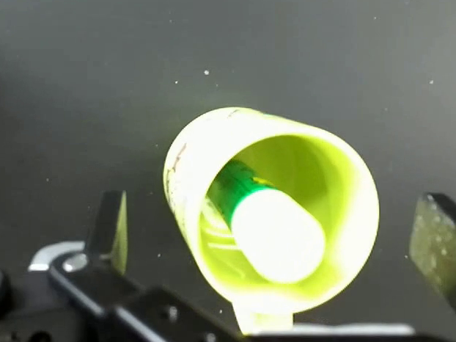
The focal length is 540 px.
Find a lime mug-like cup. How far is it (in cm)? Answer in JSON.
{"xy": [298, 155], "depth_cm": 29.3}
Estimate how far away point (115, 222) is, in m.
0.14
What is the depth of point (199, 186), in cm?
23.0
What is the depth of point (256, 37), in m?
0.32
